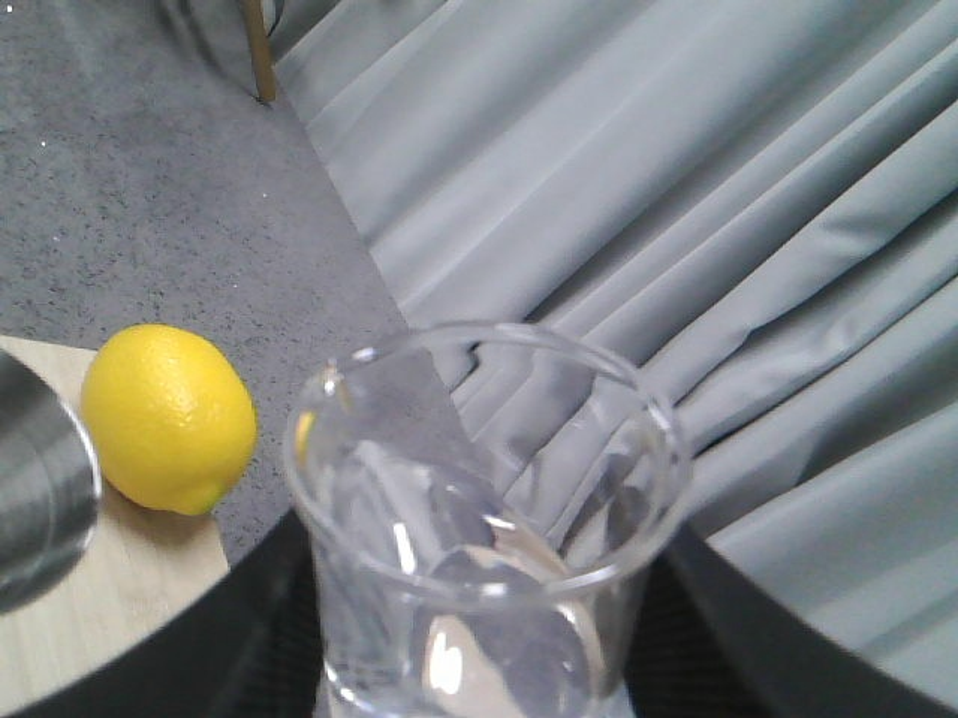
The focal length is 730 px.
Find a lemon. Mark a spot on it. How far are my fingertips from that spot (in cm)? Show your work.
Where the fingertips would meet: at (488, 542), depth ≈ 11.7 cm
Lemon: at (168, 412), depth ≈ 29.1 cm
Ahead = object depth - fingertip depth = 29.1 - 11.7 = 17.4 cm
Right of the fingertips ≈ -12.6 cm
Down from the fingertips ≈ -0.5 cm
Total distance = √(ahead² + right² + down²) = √(17.4² + (-12.6)² + (-0.5)²) = 21.5 cm
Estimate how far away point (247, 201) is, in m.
0.63
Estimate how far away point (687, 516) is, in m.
0.55
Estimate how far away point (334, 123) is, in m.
0.83
